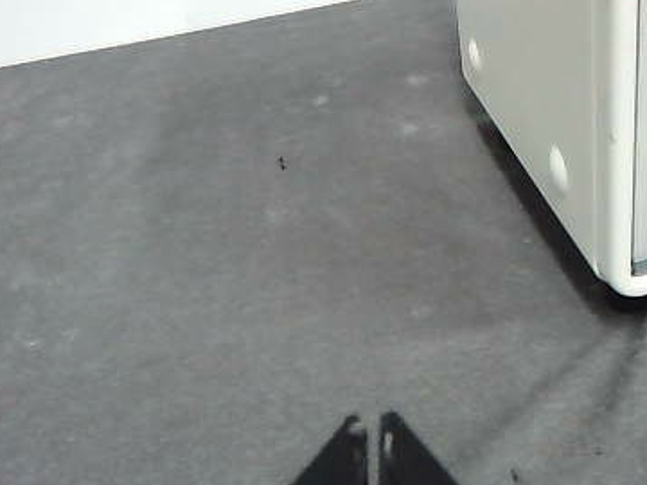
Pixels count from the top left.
- the table at (144,279)-the point at (552,349) closer to camera: The point at (552,349)
- depth of the point at (635,236): 26.2 centimetres
- farther from viewpoint the point at (169,324) vs the point at (311,87): The point at (311,87)
- the point at (354,478) depth: 9.7 centimetres
- distance the table at (144,279) to the point at (570,457): 21.7 centimetres
- the point at (570,457) depth (from camera): 25.5 centimetres
